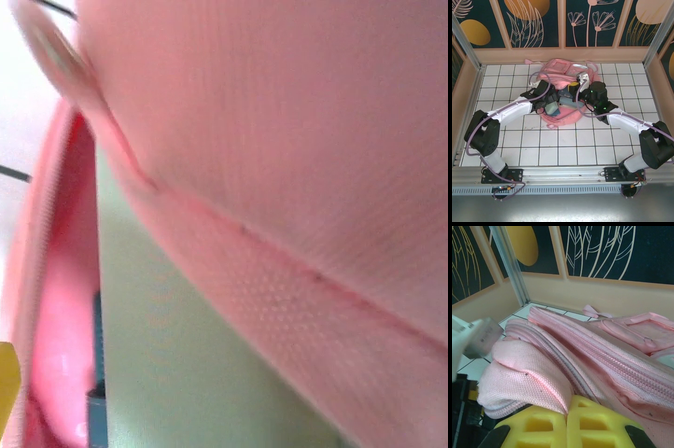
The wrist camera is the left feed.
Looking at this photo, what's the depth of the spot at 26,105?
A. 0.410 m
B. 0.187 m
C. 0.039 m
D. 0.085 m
B
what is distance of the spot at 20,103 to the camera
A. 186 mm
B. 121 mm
A
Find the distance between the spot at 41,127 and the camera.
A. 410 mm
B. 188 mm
B
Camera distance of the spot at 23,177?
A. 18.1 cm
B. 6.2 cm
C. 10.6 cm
A
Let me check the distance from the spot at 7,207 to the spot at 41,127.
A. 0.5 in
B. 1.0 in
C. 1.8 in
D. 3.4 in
C
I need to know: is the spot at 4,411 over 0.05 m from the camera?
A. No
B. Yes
B
